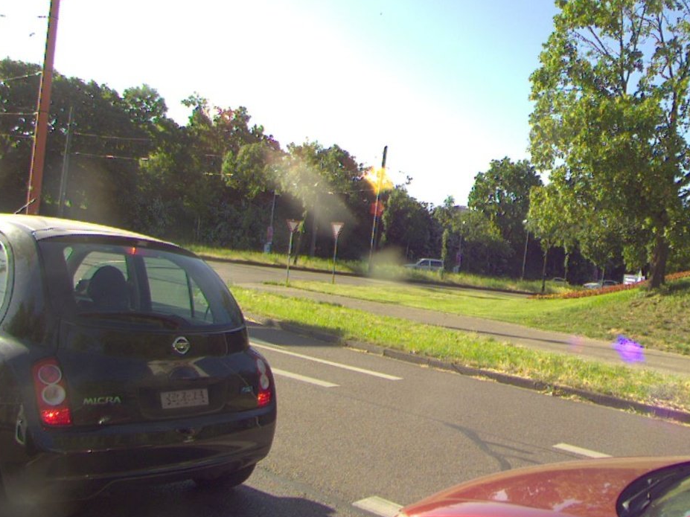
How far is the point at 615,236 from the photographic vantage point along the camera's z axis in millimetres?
40212

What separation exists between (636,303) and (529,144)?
6026 mm

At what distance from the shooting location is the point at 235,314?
4634 mm

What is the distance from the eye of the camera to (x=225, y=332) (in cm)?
435

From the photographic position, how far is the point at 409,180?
206 ft

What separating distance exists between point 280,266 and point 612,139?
3002 centimetres

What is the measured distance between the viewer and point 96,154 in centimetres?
6758

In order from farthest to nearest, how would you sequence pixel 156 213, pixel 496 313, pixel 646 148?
pixel 156 213, pixel 496 313, pixel 646 148

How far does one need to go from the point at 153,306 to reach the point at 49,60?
30.9 meters

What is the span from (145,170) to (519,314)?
2121 inches

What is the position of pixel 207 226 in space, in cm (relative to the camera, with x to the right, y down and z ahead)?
(-1328, -302, 7684)

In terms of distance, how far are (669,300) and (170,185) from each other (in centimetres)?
6169

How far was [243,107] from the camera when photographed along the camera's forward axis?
268 ft

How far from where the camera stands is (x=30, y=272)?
3.88 metres

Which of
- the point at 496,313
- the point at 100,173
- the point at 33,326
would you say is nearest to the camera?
the point at 33,326

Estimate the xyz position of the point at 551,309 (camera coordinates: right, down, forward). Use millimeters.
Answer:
(7567, 1784, 25989)

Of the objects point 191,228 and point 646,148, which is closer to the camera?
point 646,148

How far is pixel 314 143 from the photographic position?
4780cm

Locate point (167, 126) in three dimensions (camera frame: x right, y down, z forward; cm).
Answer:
(-1749, -1286, 7897)

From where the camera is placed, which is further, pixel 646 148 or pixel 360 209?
pixel 360 209

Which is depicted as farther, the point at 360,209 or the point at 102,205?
the point at 360,209

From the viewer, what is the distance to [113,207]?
74028 millimetres

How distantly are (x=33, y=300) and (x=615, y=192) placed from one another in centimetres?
1950
